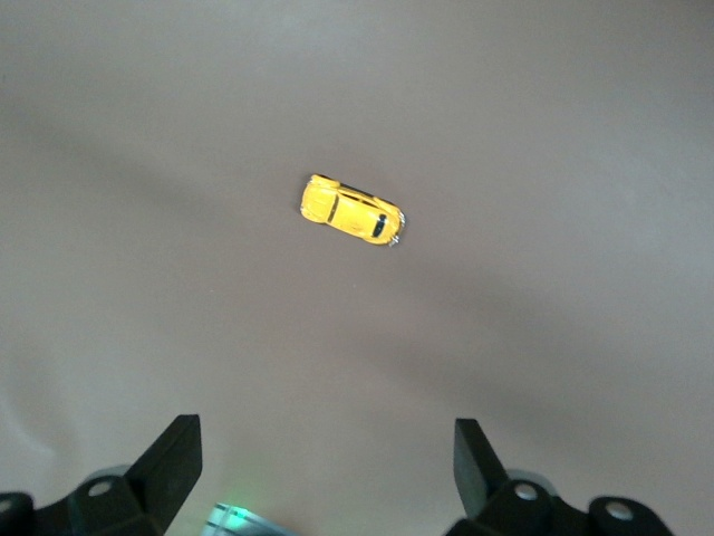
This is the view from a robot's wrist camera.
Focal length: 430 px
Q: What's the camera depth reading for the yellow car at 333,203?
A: 437 mm
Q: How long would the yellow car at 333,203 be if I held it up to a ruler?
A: 108 mm
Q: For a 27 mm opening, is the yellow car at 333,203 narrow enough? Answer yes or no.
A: No
